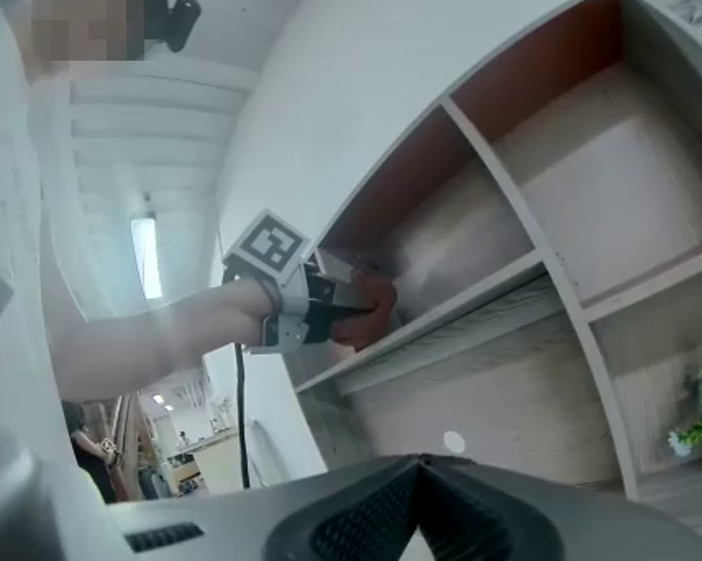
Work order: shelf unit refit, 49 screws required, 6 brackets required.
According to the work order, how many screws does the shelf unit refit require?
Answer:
The refit requires 49 screws.
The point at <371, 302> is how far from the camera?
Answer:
35.1 centimetres
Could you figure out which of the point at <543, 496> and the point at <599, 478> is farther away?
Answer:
the point at <599, 478>
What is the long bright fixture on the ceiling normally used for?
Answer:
Lighting the room
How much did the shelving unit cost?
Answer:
The photo can't tell us what the shelving unit cost.
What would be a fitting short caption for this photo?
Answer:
Reaching into a wooden shelf unit
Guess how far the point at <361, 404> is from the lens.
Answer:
60.2 centimetres
